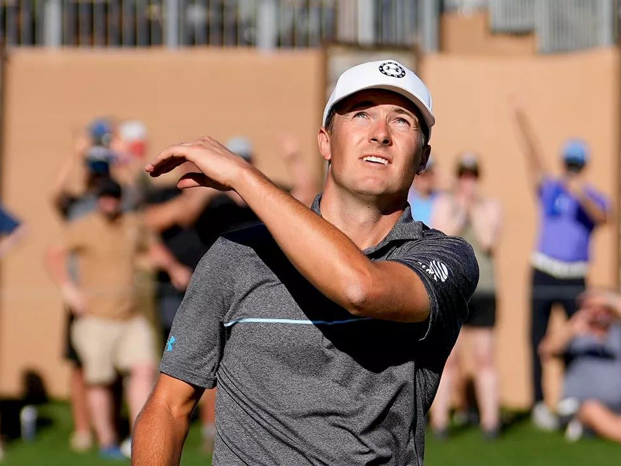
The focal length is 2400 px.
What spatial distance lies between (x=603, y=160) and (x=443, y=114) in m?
1.59

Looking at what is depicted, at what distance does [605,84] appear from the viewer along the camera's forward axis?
22.6 m

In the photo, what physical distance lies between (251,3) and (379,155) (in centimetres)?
1819

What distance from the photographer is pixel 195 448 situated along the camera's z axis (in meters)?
17.5

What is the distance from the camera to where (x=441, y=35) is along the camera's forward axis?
25842mm

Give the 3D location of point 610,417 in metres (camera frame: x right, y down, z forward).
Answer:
(2.27, 1.40, 18.20)

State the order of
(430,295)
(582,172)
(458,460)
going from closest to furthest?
(430,295) → (458,460) → (582,172)

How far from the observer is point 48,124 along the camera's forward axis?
2276 centimetres

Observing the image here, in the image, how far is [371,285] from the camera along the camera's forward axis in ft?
16.1

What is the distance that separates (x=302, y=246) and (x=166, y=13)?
18832 mm

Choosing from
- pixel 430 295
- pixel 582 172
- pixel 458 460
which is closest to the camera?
pixel 430 295

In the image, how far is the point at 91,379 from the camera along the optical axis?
676 inches

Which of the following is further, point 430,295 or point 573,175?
point 573,175

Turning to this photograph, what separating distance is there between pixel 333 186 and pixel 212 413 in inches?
441

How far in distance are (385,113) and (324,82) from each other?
16966mm

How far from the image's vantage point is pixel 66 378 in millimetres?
22080

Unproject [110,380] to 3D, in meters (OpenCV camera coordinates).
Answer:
(-1.43, 1.06, 17.24)

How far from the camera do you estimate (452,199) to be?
18736 millimetres

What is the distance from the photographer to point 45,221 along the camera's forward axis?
73.8 ft

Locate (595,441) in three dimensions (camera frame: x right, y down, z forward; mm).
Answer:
(2169, 1588, 18268)

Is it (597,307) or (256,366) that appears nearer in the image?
(256,366)

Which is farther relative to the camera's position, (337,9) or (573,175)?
(337,9)

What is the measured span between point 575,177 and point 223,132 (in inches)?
180
